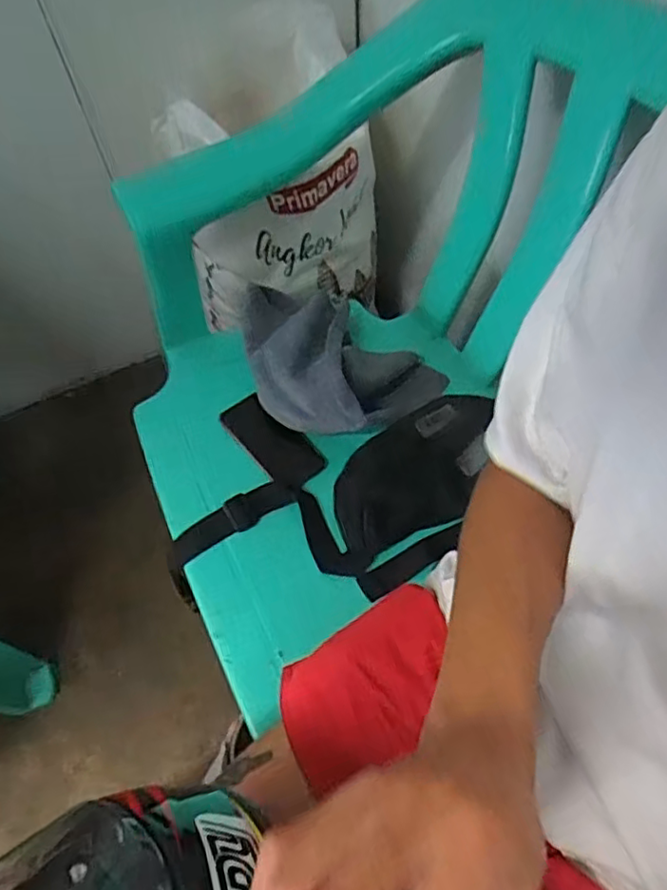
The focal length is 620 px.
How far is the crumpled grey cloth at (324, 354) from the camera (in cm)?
76.9
